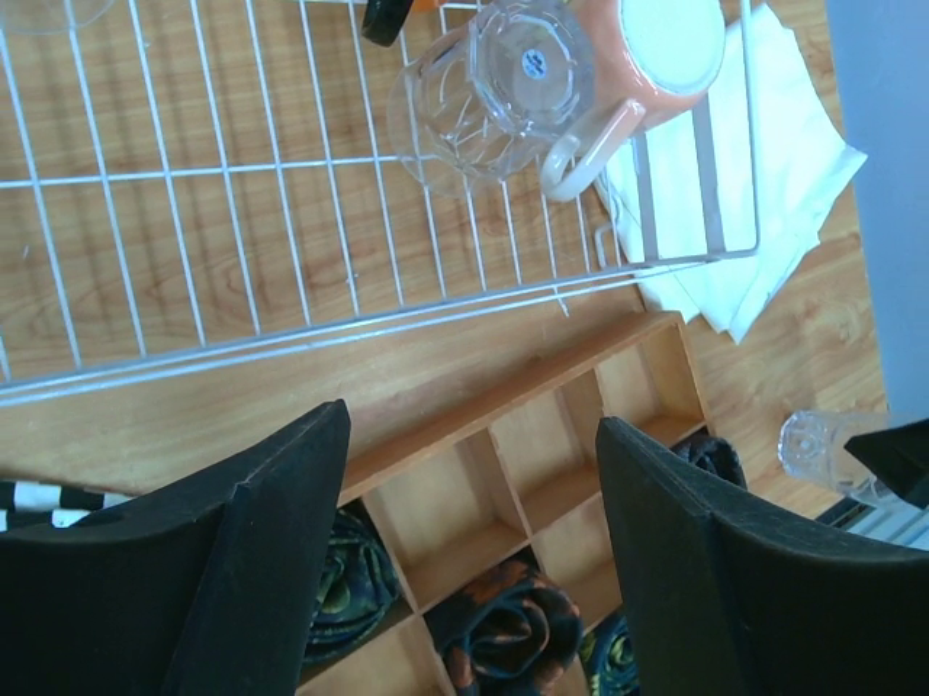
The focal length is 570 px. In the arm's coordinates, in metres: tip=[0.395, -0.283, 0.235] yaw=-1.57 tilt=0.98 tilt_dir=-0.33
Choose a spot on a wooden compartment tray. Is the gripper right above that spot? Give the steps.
Wooden compartment tray: pixel (495, 479)
Going straight down, the gripper lands at: (321, 389)
Error right in the image ≈ 0.109 m
Error up in the image ≈ -0.057 m
Image right, in the arm's axes = (cos(yaw), sin(yaw)) = (cos(-1.57), sin(-1.57)) = (0.001, -1.000)
Image up, in the arm's axes = (-sin(yaw), cos(yaw)) = (1.000, 0.001)
Move = error right · image right + error up · image up = 0.109 · (0.001, -1.000) + (-0.057) · (1.000, 0.001) = (-0.057, -0.109) m
New position = tip + move = (0.395, -0.283) + (-0.057, -0.109) = (0.338, -0.392) m
Length of the move = √((-0.057)² + (-0.109)²) = 0.123 m
Lined up (within 0.02 m)? 0.123 ≥ 0.02, so no
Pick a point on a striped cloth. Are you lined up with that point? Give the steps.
Striped cloth: pixel (31, 503)
Going straight down, the gripper lands at: (321, 389)
Error right in the image ≈ -0.142 m
Error up in the image ≈ -0.057 m
Image right, in the arm's axes = (cos(yaw), sin(yaw)) = (cos(-1.57), sin(-1.57)) = (0.001, -1.000)
Image up, in the arm's axes = (-sin(yaw), cos(yaw)) = (1.000, 0.001)
Move = error right · image right + error up · image up = -0.142 · (0.001, -1.000) + (-0.057) · (1.000, 0.001) = (-0.057, 0.142) m
New position = tip + move = (0.395, -0.283) + (-0.057, 0.142) = (0.338, -0.141) m
Length of the move = √((-0.057)² + 0.142²) = 0.153 m
Lined up (within 0.02 m)? 0.153 ≥ 0.02, so no
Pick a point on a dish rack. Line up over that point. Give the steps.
Dish rack: pixel (211, 209)
Going straight down, the gripper lands at: (321, 389)
Error right in the image ≈ -0.065 m
Error up in the image ≈ 0.101 m
Image right, in the arm's axes = (cos(yaw), sin(yaw)) = (cos(-1.57), sin(-1.57)) = (0.001, -1.000)
Image up, in the arm's axes = (-sin(yaw), cos(yaw)) = (1.000, 0.001)
Move = error right · image right + error up · image up = -0.065 · (0.001, -1.000) + 0.101 · (1.000, 0.001) = (0.101, 0.065) m
New position = tip + move = (0.395, -0.283) + (0.101, 0.065) = (0.496, -0.218) m
Length of the move = √(0.101² + 0.065²) = 0.120 m
Already lined up (within 0.02 m)? 0.120 ≥ 0.02, so no
